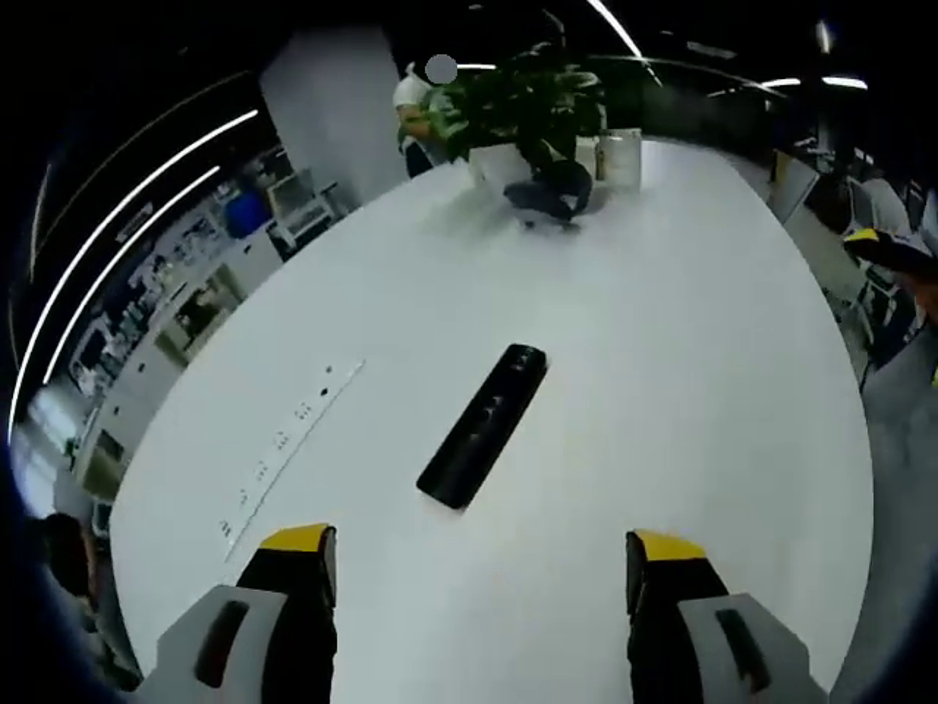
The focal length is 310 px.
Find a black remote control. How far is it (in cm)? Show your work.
Pixel: (484, 426)
Opposite edges: (465, 410), (509, 439)
Size in the image = √((509 − 465)² + (439 − 410)²) = 53 px
Physical size ≈ 4.2 cm
Distance = focal length × physical size ÷ size in the image = 310 × 4.2 ÷ 53 = 24.6 cm
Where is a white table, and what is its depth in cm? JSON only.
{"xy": [689, 367], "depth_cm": 23.9}
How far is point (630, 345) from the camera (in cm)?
27.0
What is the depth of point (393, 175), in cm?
211.2
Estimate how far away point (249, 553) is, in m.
0.20
